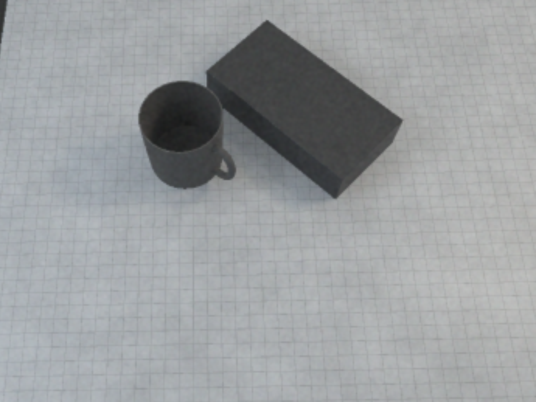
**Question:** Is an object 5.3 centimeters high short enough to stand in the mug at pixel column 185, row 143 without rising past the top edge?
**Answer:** Yep.

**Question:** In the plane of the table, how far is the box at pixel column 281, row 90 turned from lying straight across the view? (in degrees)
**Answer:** 43 degrees.

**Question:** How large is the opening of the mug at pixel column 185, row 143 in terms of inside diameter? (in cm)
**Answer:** 9.5 centimeters.

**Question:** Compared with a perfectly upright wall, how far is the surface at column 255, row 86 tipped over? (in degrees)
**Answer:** 90 degrees.

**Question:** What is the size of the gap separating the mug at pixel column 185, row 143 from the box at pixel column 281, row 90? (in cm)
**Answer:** 3.7 centimeters.

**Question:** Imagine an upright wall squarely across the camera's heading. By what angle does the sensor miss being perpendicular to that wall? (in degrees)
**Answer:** 26 degrees.

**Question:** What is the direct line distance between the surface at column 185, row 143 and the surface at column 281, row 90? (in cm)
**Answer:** 14.1 centimeters.

